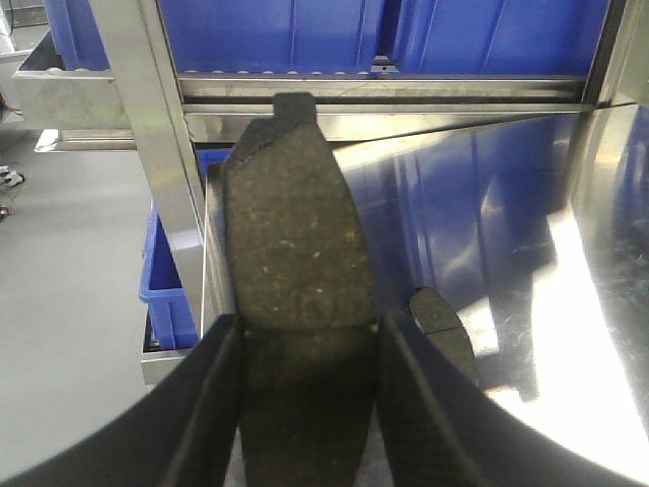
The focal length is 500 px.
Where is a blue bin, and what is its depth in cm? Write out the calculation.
Location: (442, 36)
Opposite edges: (383, 37), (598, 37)
Size in pixels = 598 - 383 = 215 px
Actual size: about 29.4 cm
Distance = focal length * actual size / size in pixels = 500 * 29.4 / 215 = 68.4 cm
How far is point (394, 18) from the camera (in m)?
0.718
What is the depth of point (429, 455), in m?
0.086
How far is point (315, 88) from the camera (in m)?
0.663
